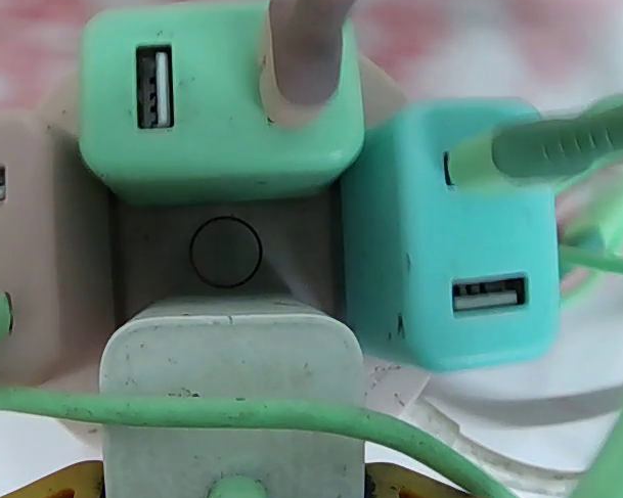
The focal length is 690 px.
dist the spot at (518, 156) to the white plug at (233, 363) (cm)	4.2
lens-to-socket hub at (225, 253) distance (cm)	10.9
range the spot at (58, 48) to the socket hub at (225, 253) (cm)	9.1
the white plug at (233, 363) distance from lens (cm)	7.4
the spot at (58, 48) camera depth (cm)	16.4
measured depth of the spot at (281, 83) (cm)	7.9
